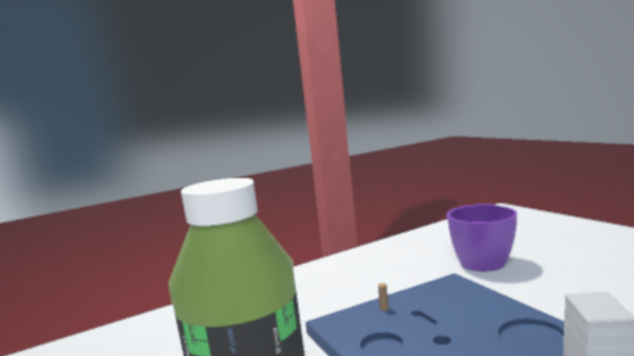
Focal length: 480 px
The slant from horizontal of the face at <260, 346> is 90 deg.
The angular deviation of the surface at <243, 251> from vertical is 29 deg.
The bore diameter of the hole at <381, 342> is 26mm.
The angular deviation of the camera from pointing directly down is 80 deg.
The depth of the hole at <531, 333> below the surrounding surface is 4mm.
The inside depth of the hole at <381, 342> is 4mm.
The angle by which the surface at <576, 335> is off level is 90 deg.
